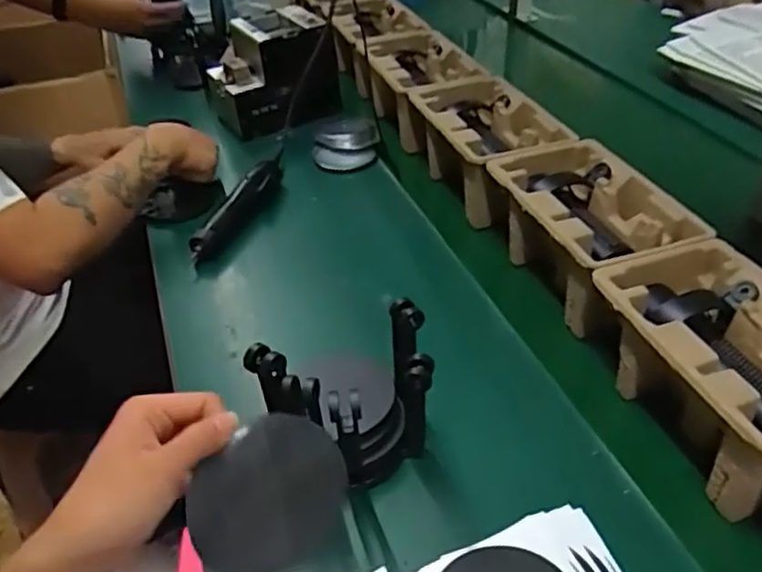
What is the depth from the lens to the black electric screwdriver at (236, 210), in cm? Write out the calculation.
Edge pixels: (280, 164), (191, 259)
Actual span across the view ≈ 17.4 cm
Apparent span = sqrt((280 - 191)^2 + (259 - 164)^2) = 130 px
Focal length ≈ 650 px
Distance = focal length * actual span / apparent span = 650 * 17.4 / 130 = 87.0 cm
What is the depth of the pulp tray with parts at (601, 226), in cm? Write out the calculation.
Edge pixels: (486, 168), (612, 316)
Actual span across the view ≈ 22.0 cm
Apparent span = sqrt((612 - 486)^2 + (316 - 168)^2) = 194 px
Distance = focal length * actual span / apparent span = 650 * 22.0 / 194 = 73.7 cm
